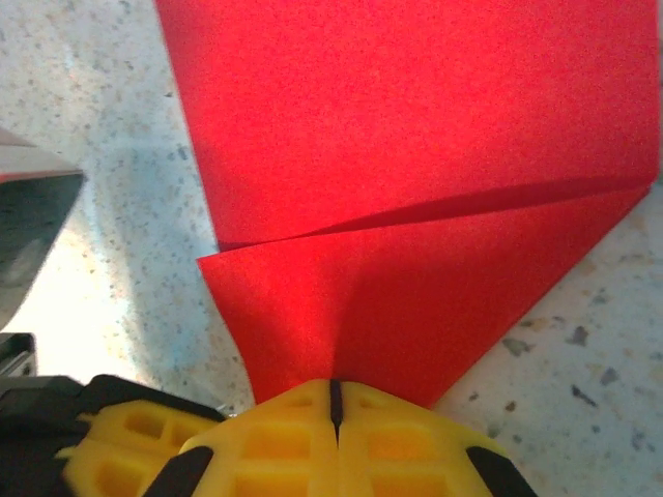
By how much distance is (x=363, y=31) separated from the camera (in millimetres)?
72

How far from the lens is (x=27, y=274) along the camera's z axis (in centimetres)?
9.9

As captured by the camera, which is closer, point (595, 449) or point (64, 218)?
point (595, 449)

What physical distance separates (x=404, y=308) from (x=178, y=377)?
4.14 inches

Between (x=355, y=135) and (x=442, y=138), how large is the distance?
1.8 centimetres

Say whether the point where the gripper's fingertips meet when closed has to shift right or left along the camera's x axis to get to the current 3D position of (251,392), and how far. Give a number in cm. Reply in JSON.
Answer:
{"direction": "left", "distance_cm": 2.6}

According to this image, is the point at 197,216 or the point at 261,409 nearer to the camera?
the point at 261,409

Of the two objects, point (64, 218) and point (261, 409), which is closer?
point (261, 409)

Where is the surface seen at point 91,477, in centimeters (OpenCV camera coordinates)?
(-5.1, 4.7, 8.4)

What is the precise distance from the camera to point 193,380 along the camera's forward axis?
0.141 metres

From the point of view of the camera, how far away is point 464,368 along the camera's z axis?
75 mm

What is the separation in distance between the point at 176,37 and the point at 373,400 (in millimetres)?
101

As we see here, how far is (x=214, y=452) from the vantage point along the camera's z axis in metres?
0.061

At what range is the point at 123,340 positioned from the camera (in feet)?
0.560

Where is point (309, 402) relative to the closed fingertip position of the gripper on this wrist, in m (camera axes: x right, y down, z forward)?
(-0.006, -0.005, -0.014)

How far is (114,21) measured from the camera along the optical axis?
121 millimetres

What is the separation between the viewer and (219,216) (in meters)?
0.110

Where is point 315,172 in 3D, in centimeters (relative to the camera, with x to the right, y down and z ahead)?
(-0.4, -1.7, 8.6)

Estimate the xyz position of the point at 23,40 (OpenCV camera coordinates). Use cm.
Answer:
(-12.6, -8.6, 16.4)

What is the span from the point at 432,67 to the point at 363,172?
0.87 inches

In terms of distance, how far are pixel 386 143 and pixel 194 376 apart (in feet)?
0.355

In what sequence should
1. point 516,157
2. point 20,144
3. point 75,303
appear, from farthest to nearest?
point 75,303 > point 20,144 > point 516,157

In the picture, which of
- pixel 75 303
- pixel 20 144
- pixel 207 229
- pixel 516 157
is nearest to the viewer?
pixel 516 157

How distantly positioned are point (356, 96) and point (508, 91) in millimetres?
28

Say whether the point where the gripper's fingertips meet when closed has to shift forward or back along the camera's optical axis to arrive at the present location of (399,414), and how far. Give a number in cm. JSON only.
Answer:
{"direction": "back", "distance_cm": 2.0}

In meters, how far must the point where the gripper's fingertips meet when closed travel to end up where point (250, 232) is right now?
0.047

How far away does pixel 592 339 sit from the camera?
0.202 ft
